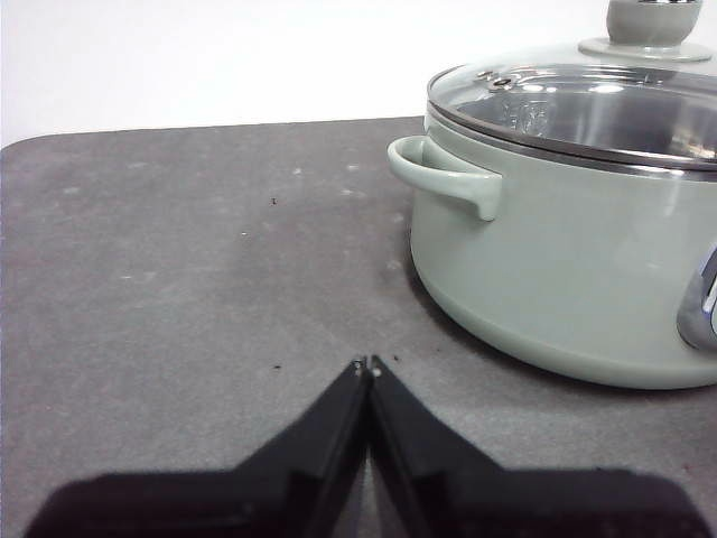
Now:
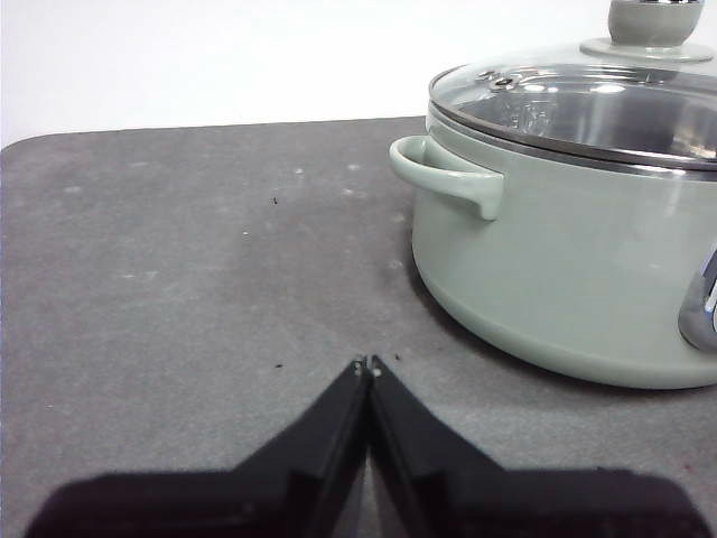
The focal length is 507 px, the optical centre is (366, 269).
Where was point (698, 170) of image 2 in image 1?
[697, 171]
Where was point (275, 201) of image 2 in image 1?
[273, 201]
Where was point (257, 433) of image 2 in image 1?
[255, 434]
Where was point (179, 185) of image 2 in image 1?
[178, 186]
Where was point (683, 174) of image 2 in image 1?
[682, 174]
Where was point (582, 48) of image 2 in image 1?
[580, 48]
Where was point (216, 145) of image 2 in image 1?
[215, 145]
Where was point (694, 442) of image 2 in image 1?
[693, 442]
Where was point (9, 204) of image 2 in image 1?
[8, 205]
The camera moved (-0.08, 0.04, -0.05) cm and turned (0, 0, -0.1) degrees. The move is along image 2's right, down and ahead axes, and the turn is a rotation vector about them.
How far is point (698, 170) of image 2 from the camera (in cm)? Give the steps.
Match in image 1: (697, 171)
Lens distortion: small
Corrected for the turn = (697, 171) rotated by (0, 0, 0.1) degrees = (697, 172)
Shift in y = 172 - 170 = 2 px, too small to triangulate
Depth ≈ 20.6 cm
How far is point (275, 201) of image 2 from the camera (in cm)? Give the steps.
Match in image 1: (273, 201)
Lens distortion: small
Corrected for the turn = (273, 201) rotated by (0, 0, 0.1) degrees = (273, 201)
Shift in x = 273 - 275 = -2 px, too small to triangulate
Depth ≈ 51.5 cm
